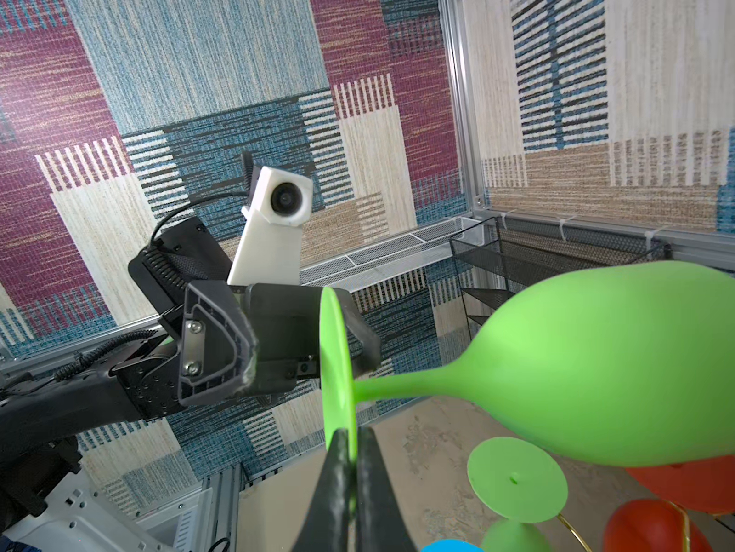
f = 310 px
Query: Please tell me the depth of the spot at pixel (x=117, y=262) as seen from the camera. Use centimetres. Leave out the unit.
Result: 57.0
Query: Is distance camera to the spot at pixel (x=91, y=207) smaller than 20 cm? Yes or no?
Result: No
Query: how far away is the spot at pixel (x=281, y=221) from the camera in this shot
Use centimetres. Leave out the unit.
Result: 21.4
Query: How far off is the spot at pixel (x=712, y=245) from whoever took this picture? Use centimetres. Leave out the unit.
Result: 37.7
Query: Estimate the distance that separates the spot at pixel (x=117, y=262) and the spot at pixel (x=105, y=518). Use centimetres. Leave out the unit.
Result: 40.5
